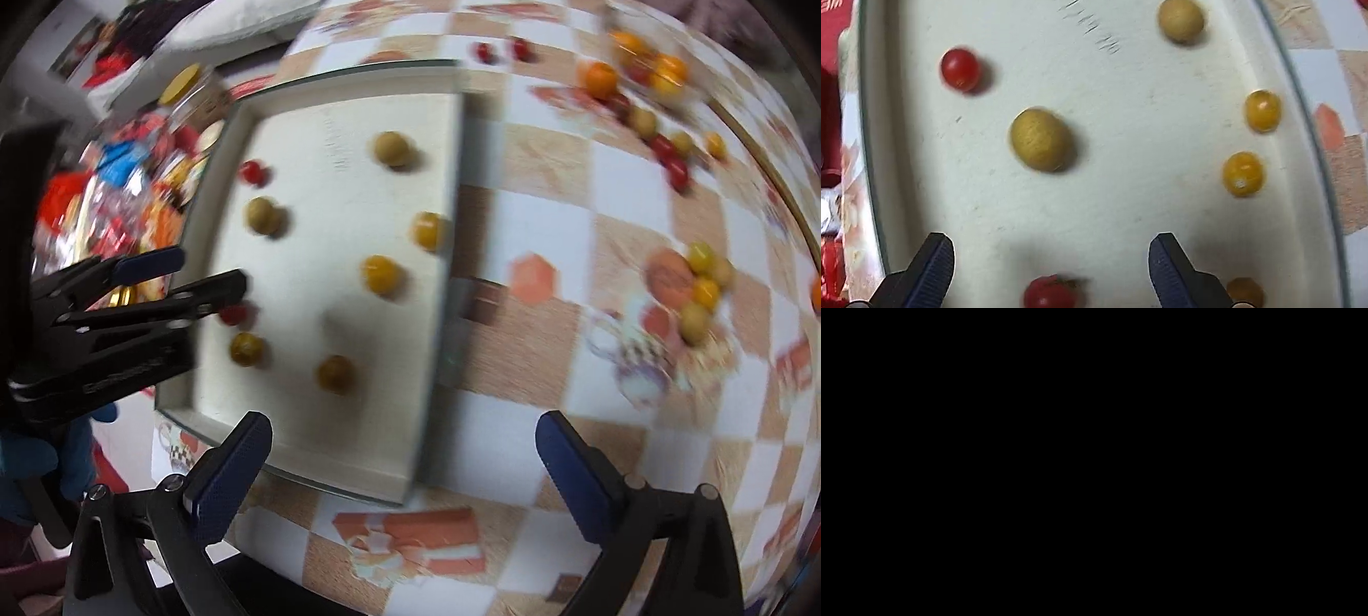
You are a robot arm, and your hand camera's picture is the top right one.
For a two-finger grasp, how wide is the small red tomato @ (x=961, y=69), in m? About 0.021 m
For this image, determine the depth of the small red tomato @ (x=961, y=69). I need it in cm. About 16.2 cm
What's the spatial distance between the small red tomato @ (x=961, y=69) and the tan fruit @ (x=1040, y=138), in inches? About 2.0 in
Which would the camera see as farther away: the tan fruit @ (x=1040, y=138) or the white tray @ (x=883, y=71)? The white tray
